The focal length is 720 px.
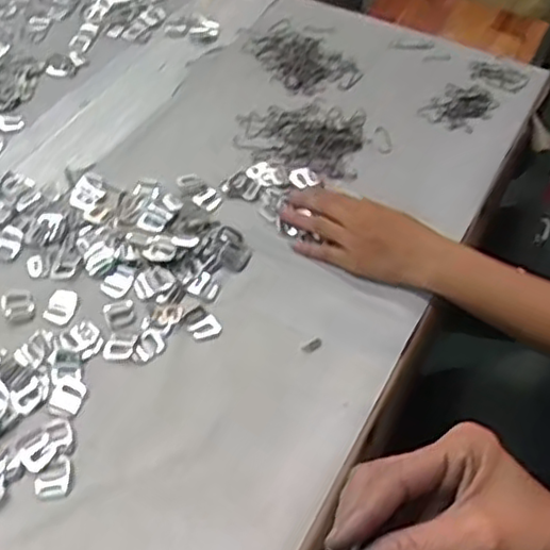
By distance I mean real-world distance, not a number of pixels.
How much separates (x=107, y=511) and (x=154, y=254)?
0.250 meters

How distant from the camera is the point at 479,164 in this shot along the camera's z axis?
2.915 feet

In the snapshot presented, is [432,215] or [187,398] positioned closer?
[187,398]

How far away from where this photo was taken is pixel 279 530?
50.8 cm

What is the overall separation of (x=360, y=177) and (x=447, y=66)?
0.899 ft

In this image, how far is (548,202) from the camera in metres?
0.875

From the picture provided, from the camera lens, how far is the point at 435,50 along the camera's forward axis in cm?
97.3

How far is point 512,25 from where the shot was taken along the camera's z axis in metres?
1.338

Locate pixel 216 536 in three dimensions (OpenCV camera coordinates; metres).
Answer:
(-0.042, 0.188, 0.504)

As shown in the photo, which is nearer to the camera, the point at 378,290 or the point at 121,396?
the point at 121,396

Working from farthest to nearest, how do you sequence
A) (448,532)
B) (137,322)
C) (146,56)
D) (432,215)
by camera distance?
(432,215) → (146,56) → (137,322) → (448,532)

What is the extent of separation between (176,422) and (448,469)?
0.942 ft

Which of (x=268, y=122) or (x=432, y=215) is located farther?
(x=432, y=215)

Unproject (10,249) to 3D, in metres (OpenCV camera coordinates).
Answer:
(-0.255, -0.025, 0.675)

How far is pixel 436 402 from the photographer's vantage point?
2.715ft

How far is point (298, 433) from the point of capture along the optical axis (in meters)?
0.569

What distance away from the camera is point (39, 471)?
524 millimetres

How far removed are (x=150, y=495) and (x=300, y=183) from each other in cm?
37.4

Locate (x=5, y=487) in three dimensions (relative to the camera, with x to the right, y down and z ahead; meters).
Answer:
(-0.201, 0.159, 0.513)

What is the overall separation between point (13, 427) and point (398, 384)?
314 mm

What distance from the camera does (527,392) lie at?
778 mm

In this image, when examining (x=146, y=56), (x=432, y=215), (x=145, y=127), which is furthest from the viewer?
(x=432, y=215)

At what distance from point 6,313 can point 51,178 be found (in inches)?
7.26
